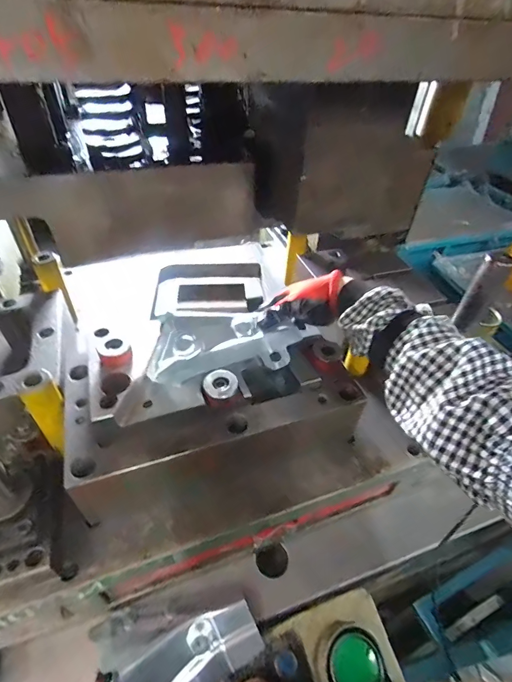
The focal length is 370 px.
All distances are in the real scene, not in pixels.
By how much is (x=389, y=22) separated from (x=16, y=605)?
1.917 ft

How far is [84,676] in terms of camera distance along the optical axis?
46.0cm

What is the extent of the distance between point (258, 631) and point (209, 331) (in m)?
0.409

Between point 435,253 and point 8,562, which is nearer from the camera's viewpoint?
point 8,562

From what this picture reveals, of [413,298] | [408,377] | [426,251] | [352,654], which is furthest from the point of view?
[426,251]

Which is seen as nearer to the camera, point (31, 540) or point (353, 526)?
point (31, 540)

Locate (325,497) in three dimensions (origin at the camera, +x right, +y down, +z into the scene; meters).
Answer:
(0.098, 0.221, 0.519)

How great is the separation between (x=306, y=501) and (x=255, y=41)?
0.506 m

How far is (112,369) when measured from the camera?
44.9 cm

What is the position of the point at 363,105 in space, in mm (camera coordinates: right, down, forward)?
(63, -138, 214)

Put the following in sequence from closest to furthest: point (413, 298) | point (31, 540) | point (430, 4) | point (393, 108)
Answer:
point (430, 4), point (393, 108), point (31, 540), point (413, 298)

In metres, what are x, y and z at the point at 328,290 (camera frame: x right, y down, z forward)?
(0.093, -0.065, 0.471)

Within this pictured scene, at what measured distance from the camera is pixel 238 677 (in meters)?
0.474

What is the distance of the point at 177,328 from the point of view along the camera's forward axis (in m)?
0.490

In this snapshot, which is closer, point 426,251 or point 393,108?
point 393,108

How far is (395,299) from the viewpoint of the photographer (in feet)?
1.367

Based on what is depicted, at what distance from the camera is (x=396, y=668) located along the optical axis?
1.657 feet

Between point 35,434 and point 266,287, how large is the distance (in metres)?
0.588

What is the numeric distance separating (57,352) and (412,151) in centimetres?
51.4

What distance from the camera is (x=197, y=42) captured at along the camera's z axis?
0.473 ft

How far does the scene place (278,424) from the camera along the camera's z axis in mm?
475

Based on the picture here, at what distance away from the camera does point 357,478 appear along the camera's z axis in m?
0.524

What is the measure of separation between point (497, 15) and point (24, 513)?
0.549 m
